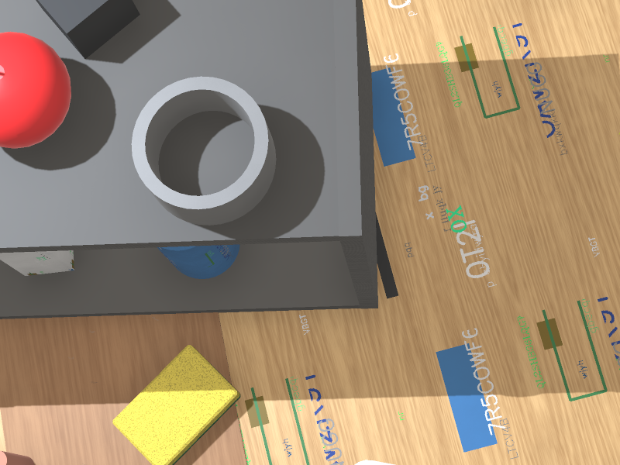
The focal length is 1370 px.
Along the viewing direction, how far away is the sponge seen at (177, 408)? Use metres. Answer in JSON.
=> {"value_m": 1.23}
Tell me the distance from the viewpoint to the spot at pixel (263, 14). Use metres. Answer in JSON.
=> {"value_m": 1.00}
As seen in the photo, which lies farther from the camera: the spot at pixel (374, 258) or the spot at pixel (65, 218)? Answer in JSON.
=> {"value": "spot at pixel (374, 258)"}
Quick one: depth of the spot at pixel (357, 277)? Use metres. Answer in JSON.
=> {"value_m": 1.11}
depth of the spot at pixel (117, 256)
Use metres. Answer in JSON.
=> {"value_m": 1.28}
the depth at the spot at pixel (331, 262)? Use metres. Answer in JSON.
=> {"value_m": 1.26}
